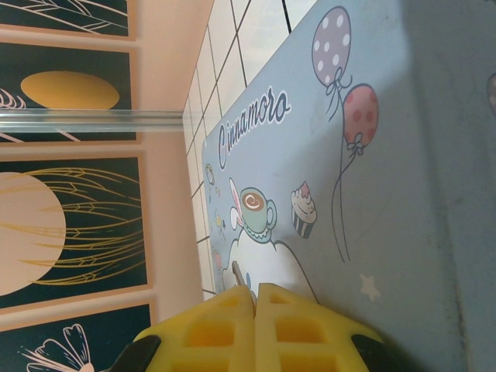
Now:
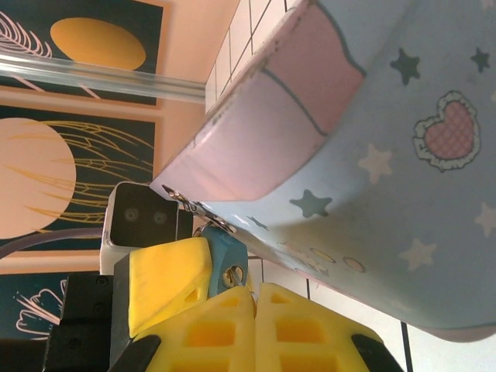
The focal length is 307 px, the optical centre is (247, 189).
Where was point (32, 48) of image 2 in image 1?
[5, 102]
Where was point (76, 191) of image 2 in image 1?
[67, 237]
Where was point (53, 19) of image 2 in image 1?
[22, 75]
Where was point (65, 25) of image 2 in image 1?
[35, 79]
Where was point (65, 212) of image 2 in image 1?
[59, 260]
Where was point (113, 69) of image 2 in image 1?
[89, 110]
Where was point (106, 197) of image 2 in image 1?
[98, 238]
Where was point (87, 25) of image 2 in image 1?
[57, 76]
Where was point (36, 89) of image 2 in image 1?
[15, 141]
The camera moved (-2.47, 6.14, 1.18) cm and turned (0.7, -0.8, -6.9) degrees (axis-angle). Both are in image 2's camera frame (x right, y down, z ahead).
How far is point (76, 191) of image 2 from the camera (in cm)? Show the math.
Same point in image 1: (67, 237)
Lens distortion: small
Corrected for the turn = (67, 237) rotated by (-0.7, 0.8, 6.9) degrees = (68, 219)
Parallax in y = 219 - 191 = 28 px
Pixels from centre = 219 - 189 = 30 px
Depth = (focal length · move down - pixels from centre · move ahead) / parallax = (307 · 6.14 - 30 · 1.18) / 28 = (1884.98 - 35.4) / 28 = 1849.58 / 28 = 66.1 cm
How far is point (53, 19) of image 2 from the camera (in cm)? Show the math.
Same point in image 1: (22, 75)
Lens distortion: small
Corrected for the turn = (22, 75) rotated by (-0.7, 0.8, 6.9) degrees = (44, 55)
Parallax in y = 55 - 19 = 36 px
Pixels from centre = 55 - 189 = -134 px
Depth = (focal length · move down - pixels from centre · move ahead) / parallax = (307 · 6.14 - (-134) · 1.18) / 36 = (1884.98 - (-158.12)) / 36 = 2043.1 / 36 = 56.8 cm
